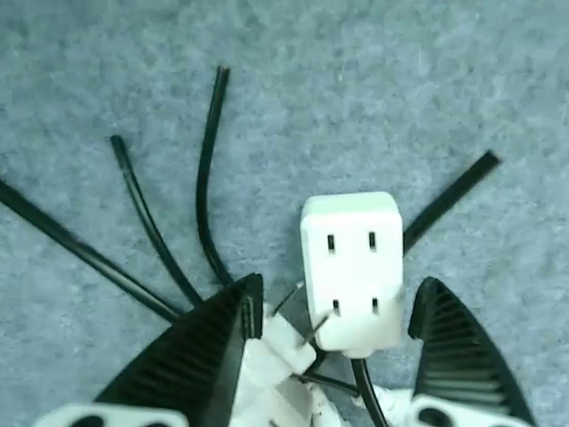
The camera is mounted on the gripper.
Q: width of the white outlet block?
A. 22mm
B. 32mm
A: B. 32mm
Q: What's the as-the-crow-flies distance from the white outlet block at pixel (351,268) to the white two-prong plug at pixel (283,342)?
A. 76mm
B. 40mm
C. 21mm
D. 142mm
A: B. 40mm
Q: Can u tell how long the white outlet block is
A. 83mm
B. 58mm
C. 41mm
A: B. 58mm
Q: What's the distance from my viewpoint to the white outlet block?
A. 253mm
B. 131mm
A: B. 131mm
